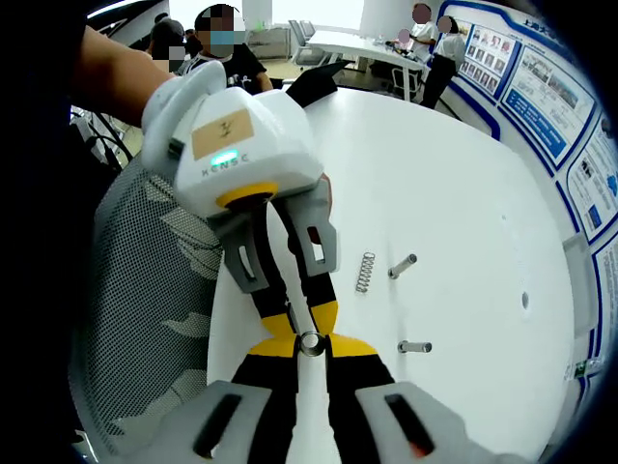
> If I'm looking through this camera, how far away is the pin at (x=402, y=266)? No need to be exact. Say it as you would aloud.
two hundred twenty-seven millimetres
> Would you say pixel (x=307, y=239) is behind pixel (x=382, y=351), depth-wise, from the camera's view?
nope
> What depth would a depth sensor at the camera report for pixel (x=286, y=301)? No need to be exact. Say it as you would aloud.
one hundred forty-nine millimetres
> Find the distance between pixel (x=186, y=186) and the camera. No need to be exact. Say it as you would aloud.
sixty-three millimetres
